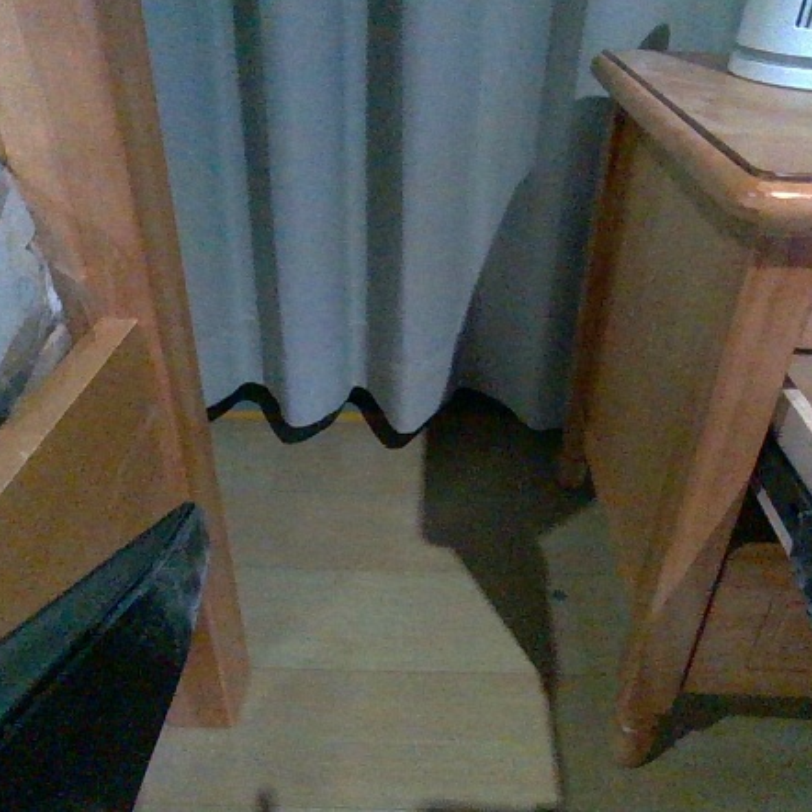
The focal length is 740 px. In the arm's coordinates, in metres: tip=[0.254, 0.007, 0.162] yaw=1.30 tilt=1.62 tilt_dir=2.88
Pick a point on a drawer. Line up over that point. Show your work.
Drawer: at (67, 482)
Where the gripper would land: below the image
Offset right in the image ≈ -0.172 m
Offset up in the image ≈ 0.195 m
Image right, in the arm's axes = (cos(yaw), sin(yaw)) = (cos(1.30), sin(1.30)) = (0.267, 0.964)
Image up, in the arm's axes = (-sin(yaw), cos(yaw)) = (-0.964, 0.267)
Move = offset right × image right + offset up × image up = -0.172 × (0.267, 0.964) + 0.195 × (-0.964, 0.267) = (-0.234, -0.114) m
New position = tip + move = (0.254, 0.007) + (-0.234, -0.114) = (0.020, -0.107) m
Length of the move = √((-0.234)² + (-0.114)²) = 0.260 m
Lined up to begin with (within 0.02 m)? 0.260 ≥ 0.02, so no
